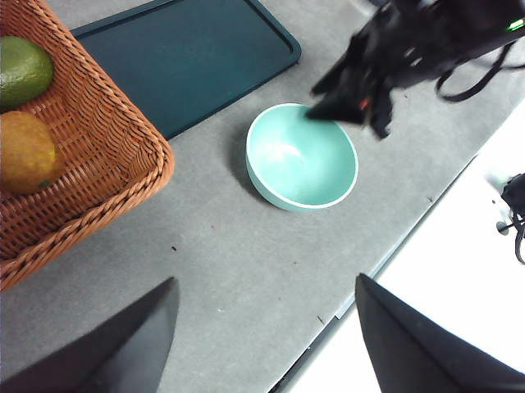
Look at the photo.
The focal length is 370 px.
To centre the golden fruit in view, should the wrist camera pan left or right?
a: right
b: left
b
If this photo were rotated a quarter turn anticlockwise, which part would the golden fruit end up in, bottom or top?
a: bottom
b: top
a
Would the green fruit at pixel <22, 70> sit on the right once the photo is rotated through 180 degrees?
a: yes
b: no
a
